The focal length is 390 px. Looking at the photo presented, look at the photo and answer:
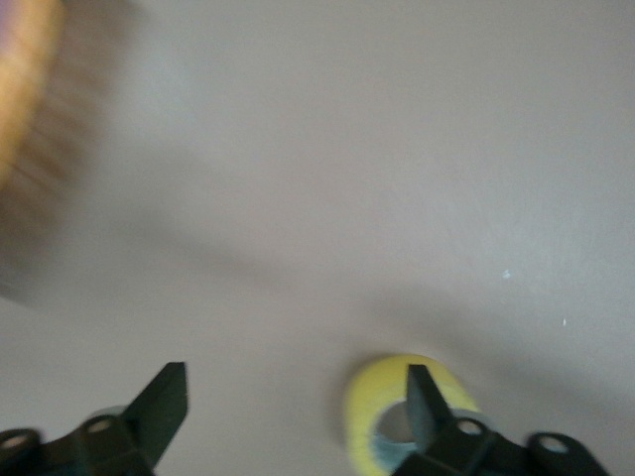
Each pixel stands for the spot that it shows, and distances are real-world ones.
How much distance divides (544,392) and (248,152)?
352 millimetres

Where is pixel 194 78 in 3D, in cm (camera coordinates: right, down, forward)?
(-10.8, -14.0, 32.8)

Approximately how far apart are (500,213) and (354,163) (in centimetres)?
13.8

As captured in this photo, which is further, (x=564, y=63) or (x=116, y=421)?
(x=564, y=63)

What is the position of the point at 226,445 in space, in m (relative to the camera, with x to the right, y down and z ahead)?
(-0.091, 0.197, 0.369)

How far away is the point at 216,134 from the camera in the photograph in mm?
334

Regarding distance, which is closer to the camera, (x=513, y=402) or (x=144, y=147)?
(x=144, y=147)

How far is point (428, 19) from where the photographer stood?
323mm

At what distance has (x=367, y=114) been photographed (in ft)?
1.091

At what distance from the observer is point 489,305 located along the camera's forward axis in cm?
35.1

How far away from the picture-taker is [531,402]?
0.361m

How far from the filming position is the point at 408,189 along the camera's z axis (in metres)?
0.340

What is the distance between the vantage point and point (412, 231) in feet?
1.127

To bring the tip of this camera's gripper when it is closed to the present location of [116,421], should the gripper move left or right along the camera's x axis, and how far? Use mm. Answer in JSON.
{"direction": "left", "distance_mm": 49}

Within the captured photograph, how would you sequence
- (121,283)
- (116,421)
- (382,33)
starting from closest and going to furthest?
(116,421) < (382,33) < (121,283)

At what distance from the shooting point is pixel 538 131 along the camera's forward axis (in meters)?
0.332

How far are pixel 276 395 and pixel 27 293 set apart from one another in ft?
0.810

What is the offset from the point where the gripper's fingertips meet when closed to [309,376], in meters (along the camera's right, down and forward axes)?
(-0.001, 0.064, 0.196)

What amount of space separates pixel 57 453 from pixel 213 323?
9.98 inches

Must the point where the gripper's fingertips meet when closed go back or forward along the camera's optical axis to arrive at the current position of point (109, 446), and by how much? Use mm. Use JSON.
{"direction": "back", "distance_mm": 66}

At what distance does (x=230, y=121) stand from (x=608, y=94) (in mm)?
327

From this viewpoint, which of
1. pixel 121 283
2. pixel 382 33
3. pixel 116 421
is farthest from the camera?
pixel 121 283

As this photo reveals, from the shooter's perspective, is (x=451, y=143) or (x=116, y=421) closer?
(x=116, y=421)

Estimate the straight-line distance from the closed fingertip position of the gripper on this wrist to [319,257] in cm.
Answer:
18.9

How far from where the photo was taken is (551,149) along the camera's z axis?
33.4 centimetres

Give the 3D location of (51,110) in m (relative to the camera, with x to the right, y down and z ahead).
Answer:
(-0.230, -0.112, 0.325)

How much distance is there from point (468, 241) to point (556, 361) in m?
0.142
